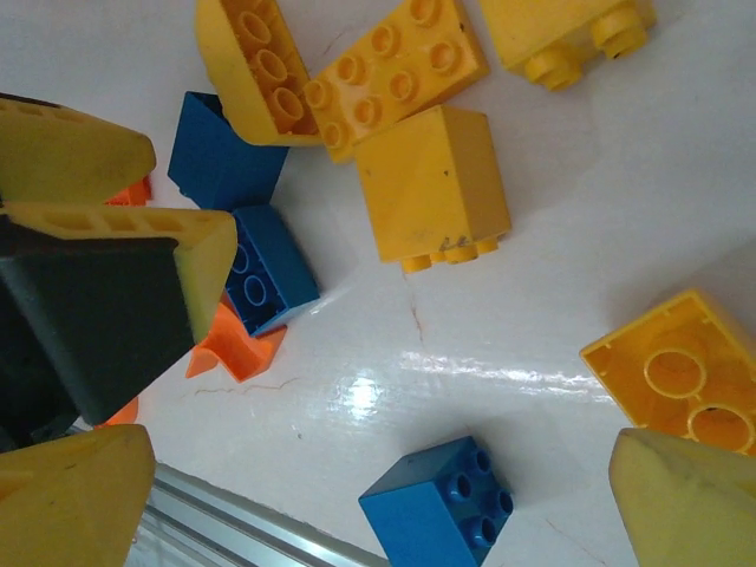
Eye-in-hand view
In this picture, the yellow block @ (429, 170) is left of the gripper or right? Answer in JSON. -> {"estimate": "right"}
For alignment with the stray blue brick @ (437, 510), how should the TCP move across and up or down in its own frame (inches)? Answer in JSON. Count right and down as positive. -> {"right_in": 0.7, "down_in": 2.5}
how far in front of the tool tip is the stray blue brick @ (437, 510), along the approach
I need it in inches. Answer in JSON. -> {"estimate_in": 1.3}
